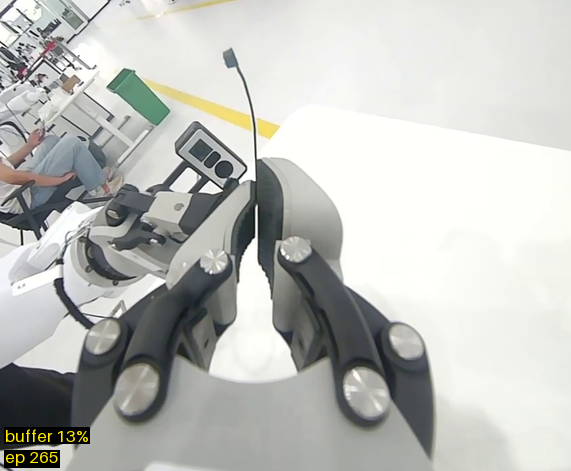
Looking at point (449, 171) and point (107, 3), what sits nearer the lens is point (449, 171).
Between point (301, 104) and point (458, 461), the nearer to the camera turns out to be point (458, 461).
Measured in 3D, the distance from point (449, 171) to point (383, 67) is 1.38 m.
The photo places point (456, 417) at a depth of 0.31 m.
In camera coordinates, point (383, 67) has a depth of 1.48 m.
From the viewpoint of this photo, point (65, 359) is 1.61 m away.
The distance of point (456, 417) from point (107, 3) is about 7.00 m.
